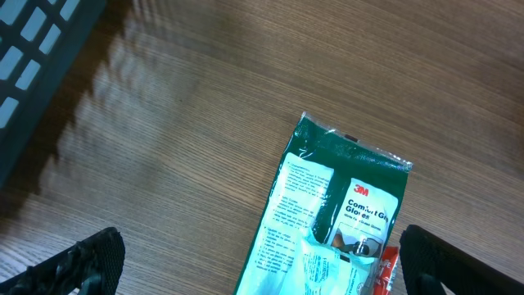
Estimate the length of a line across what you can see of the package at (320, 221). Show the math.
True size: about 12.7 cm
Edge pixels: (267, 202), (385, 244)
Size in the image = sqrt((385 - 267)^2 + (244 - 202)^2) = 125 px
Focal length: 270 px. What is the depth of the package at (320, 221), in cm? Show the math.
Depth = focal length * true size / size in the image = 270 * 12.7 / 125 = 27.4 cm
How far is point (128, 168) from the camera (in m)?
0.270
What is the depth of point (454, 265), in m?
0.064
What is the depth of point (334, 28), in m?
0.319
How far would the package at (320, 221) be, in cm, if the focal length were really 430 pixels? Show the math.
Depth = focal length * true size / size in the image = 430 * 12.7 / 125 = 43.7 cm
